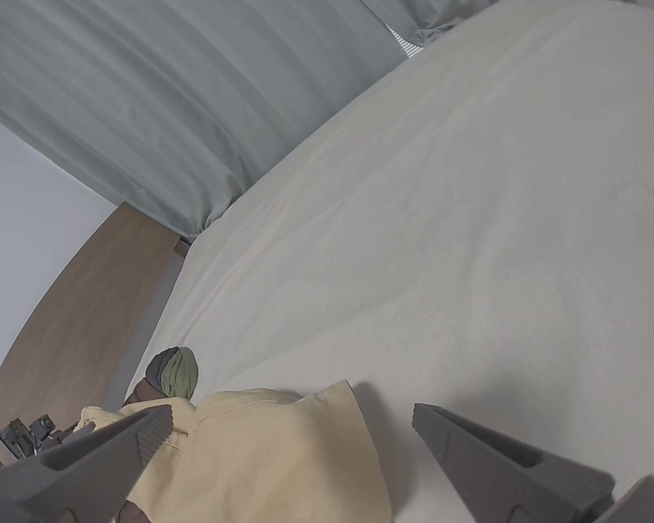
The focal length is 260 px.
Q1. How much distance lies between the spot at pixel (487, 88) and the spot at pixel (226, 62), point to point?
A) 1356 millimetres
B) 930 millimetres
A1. B

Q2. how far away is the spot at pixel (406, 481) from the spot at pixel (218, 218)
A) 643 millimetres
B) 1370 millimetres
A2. B

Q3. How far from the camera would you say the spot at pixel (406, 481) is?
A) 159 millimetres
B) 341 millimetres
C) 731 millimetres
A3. A

